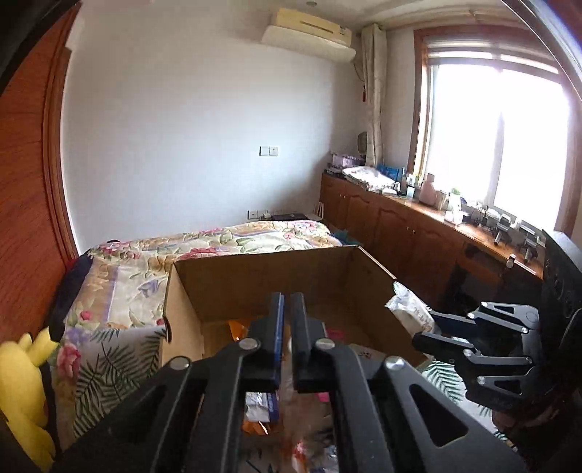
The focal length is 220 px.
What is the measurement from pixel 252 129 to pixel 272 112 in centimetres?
23.5

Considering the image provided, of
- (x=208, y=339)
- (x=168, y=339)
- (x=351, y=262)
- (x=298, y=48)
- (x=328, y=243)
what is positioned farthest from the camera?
(x=298, y=48)

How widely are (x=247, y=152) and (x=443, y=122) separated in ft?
5.665

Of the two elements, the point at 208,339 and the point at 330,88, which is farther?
the point at 330,88

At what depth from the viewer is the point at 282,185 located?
2081mm

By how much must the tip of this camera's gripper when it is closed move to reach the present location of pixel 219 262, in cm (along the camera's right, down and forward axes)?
(-9.9, -0.6, 17.5)

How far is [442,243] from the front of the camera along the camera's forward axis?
3.667ft

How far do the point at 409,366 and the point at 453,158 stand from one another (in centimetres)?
194.8

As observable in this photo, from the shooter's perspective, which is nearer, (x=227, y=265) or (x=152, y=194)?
(x=227, y=265)

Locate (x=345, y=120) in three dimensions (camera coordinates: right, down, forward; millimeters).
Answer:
(570, -1234, 2004)

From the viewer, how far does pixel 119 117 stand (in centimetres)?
115.8

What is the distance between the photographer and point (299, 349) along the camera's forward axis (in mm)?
81

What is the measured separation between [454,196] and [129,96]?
249.0 centimetres

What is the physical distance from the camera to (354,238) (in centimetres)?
189.5

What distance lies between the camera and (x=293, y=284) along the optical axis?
36.7 centimetres

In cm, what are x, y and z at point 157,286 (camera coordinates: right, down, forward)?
(-51.8, 17.7, 75.9)

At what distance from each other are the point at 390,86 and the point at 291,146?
1.144 metres

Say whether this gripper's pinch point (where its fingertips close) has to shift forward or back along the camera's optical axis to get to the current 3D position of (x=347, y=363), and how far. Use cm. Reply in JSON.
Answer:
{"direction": "back", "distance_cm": 6.4}

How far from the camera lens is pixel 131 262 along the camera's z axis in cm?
84.5

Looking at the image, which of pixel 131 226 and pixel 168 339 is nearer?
pixel 168 339

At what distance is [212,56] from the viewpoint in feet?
4.115

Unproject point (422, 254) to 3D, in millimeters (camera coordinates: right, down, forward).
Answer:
(863, 86, 1266)

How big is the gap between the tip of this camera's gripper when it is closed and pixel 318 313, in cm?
28.5

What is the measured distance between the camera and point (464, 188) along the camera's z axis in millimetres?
1315

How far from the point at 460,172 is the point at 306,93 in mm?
1499

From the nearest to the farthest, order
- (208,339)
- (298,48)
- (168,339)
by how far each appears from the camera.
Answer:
1. (168,339)
2. (208,339)
3. (298,48)

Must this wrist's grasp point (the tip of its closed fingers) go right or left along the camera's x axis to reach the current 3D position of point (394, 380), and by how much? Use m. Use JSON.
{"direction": "right", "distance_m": 0.035}
